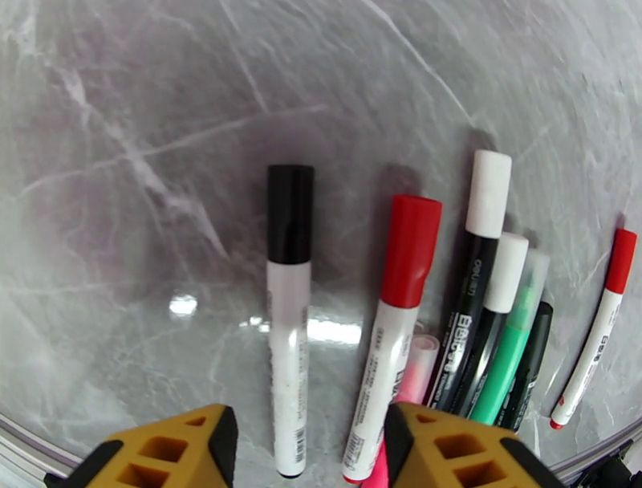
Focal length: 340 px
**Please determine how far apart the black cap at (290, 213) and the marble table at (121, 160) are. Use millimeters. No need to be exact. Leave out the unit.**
67

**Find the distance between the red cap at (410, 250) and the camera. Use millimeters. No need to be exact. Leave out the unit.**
109

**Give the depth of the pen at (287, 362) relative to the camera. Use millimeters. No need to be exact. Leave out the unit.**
117

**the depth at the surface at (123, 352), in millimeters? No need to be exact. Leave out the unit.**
127

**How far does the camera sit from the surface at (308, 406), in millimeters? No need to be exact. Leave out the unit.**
143

